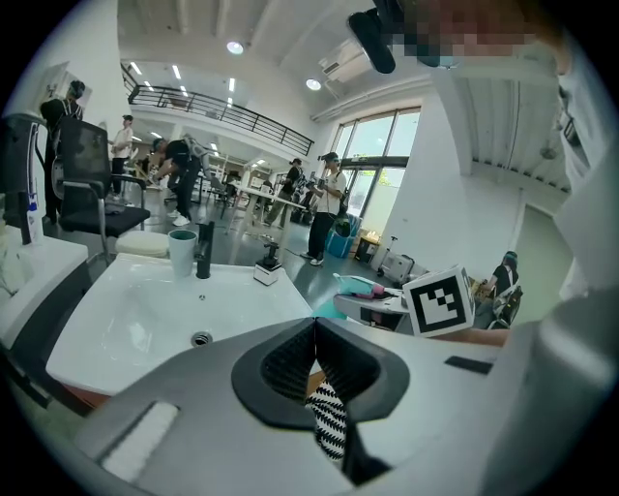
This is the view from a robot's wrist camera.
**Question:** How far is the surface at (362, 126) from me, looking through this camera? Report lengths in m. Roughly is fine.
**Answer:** 4.02

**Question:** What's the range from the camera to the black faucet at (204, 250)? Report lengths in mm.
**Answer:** 308

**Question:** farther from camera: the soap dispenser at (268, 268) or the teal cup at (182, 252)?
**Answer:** soap dispenser

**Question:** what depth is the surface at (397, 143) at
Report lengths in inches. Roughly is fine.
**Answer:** 120

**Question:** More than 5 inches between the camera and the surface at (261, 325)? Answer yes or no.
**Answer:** yes

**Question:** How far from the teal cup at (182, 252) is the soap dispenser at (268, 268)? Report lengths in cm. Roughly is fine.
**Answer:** 25

